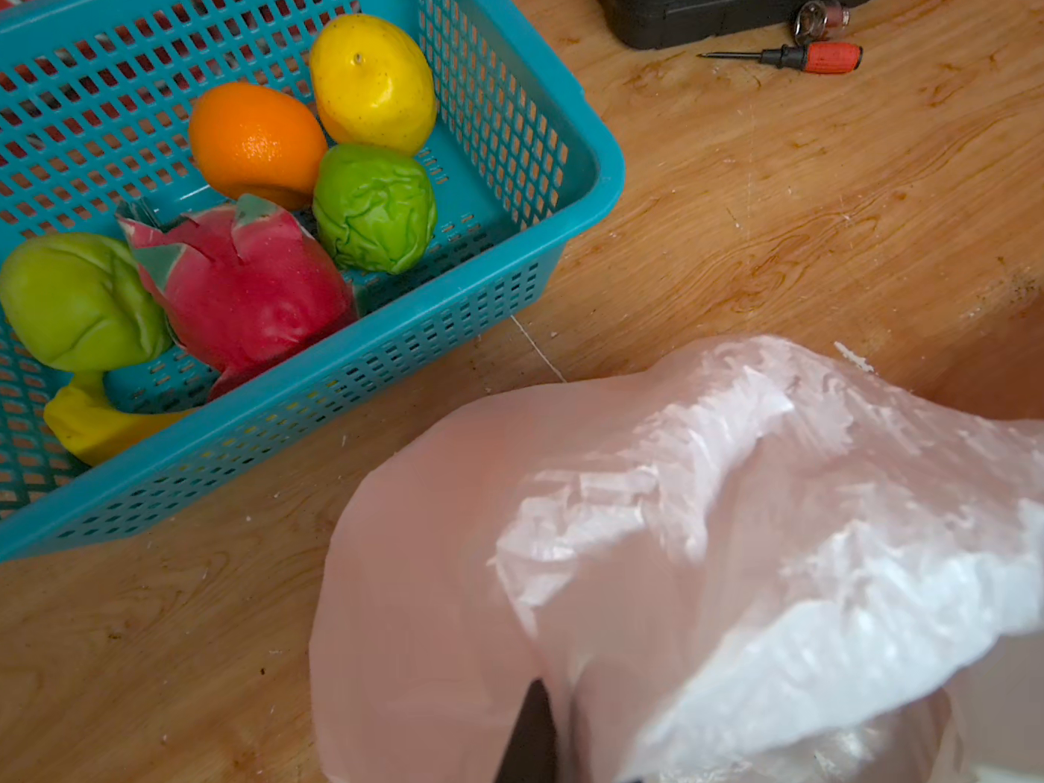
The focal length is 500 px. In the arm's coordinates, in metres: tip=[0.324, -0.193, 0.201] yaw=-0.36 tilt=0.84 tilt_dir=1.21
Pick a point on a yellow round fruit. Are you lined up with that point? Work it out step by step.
Yellow round fruit: at (370, 74)
Going straight down, the gripper lands at: (557, 656)
Gap right in the image ≈ -0.112 m
Gap up in the image ≈ 0.301 m
Image right, in the arm's axes = (cos(yaw), sin(yaw)) = (cos(-0.36), sin(-0.36)) = (0.936, -0.352)
Image up, in the arm's axes = (-sin(yaw), cos(yaw)) = (0.352, 0.936)
Move = gap right × image right + gap up × image up = -0.112 × (0.936, -0.352) + 0.301 × (0.352, 0.936) = (0.001, 0.321) m
Goal = tip + move = (0.324, -0.193) + (0.001, 0.321) = (0.325, 0.128) m
Distance to move = √(0.001² + 0.321²) = 0.321 m
Lined up (within 0.02 m)? 0.321 ≥ 0.02, so no
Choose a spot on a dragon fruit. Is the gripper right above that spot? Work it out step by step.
Dragon fruit: at (251, 291)
Going straight down, the gripper lands at: (557, 656)
Gap right in the image ≈ -0.143 m
Gap up in the image ≈ 0.149 m
Image right, in the arm's axes = (cos(yaw), sin(yaw)) = (cos(-0.36), sin(-0.36)) = (0.936, -0.352)
Image up, in the arm's axes = (-sin(yaw), cos(yaw)) = (0.352, 0.936)
Move = gap right × image right + gap up × image up = -0.143 × (0.936, -0.352) + 0.149 × (0.352, 0.936) = (-0.081, 0.190) m
Goal = tip + move = (0.324, -0.193) + (-0.081, 0.190) = (0.243, -0.003) m
Distance to move = √((-0.081)² + 0.190²) = 0.207 m
Lined up (within 0.02 m)? 0.207 ≥ 0.02, so no
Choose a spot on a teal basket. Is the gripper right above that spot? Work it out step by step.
Teal basket: at (18, 124)
Going straight down, the gripper lands at: (557, 656)
Gap right in the image ≈ -0.305 m
Gap up in the image ≈ 0.261 m
Image right, in the arm's axes = (cos(yaw), sin(yaw)) = (cos(-0.36), sin(-0.36)) = (0.936, -0.352)
Image up, in the arm's axes = (-sin(yaw), cos(yaw)) = (0.352, 0.936)
Move = gap right × image right + gap up × image up = -0.305 × (0.936, -0.352) + 0.261 × (0.352, 0.936) = (-0.194, 0.352) m
Goal = tip + move = (0.324, -0.193) + (-0.194, 0.352) = (0.130, 0.159) m
Distance to move = √((-0.194)² + 0.352²) = 0.402 m
Lined up (within 0.02 m)? 0.402 ≥ 0.02, so no
